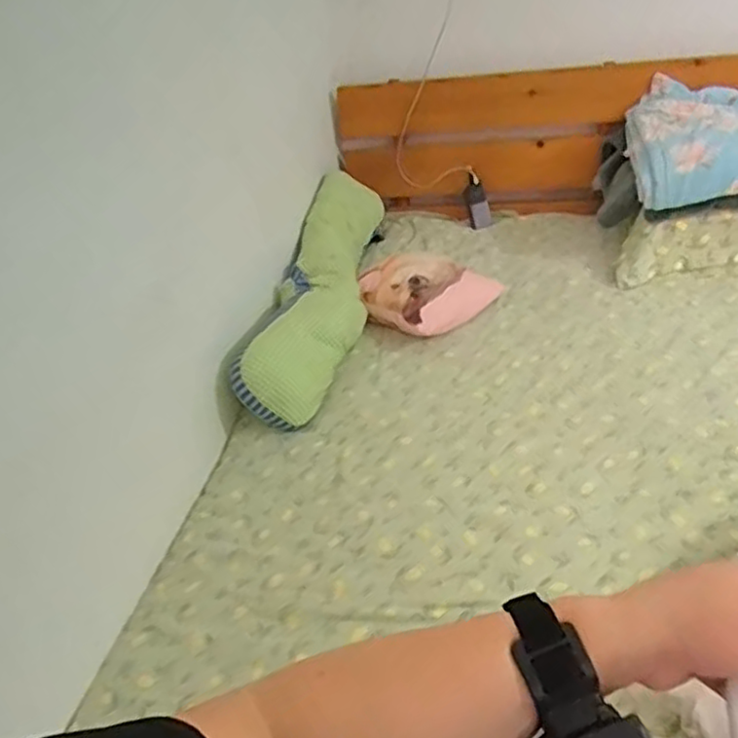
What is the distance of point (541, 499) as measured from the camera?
1.07 m

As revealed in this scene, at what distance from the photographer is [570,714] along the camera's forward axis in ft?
1.16

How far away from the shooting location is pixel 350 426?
1243mm

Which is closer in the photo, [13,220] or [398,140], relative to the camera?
[13,220]

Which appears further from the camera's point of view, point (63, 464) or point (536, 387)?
point (536, 387)

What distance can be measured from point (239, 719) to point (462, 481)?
0.79m

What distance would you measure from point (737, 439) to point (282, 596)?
77.8 centimetres

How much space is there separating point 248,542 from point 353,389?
0.41 m

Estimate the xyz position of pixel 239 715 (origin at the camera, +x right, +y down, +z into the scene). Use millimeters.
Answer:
(-66, 176, 344)

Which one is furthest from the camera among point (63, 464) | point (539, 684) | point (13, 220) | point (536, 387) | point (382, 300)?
point (382, 300)

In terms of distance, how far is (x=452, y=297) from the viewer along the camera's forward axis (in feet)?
4.80

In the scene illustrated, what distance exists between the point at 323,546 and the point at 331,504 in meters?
0.09

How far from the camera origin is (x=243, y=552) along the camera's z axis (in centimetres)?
102.7

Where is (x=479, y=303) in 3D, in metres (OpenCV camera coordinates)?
(0.246, -0.146, 1.505)

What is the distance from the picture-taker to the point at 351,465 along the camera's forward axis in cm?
116.0

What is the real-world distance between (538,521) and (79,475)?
0.66 meters

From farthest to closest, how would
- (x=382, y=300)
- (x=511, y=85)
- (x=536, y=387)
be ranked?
(x=511, y=85), (x=382, y=300), (x=536, y=387)

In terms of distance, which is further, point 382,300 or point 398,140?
point 398,140

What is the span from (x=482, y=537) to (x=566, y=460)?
0.22 metres

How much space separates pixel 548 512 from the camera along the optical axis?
104.8 cm

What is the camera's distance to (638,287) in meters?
1.53

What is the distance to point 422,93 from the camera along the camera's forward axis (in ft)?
5.84

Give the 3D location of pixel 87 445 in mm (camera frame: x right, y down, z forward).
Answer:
(-299, 81, 716)
